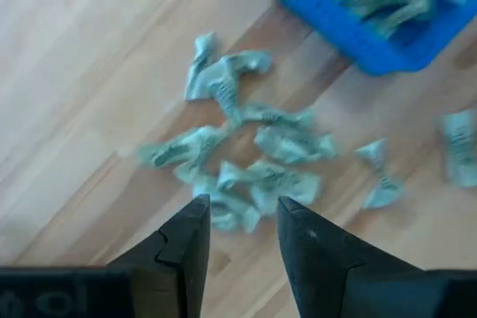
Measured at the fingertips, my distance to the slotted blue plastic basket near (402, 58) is 168 millimetres.
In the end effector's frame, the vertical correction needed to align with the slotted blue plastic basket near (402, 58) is 55 millimetres up.
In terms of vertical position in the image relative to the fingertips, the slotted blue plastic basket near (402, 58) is further up.
